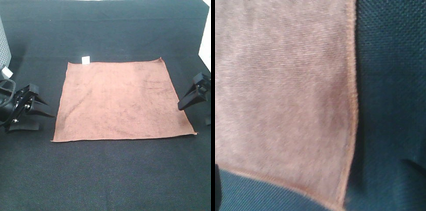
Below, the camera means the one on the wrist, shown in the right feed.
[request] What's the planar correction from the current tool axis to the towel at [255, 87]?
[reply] Left: 37 millimetres; up: 22 millimetres.
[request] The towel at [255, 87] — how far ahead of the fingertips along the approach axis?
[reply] ~89 millimetres.
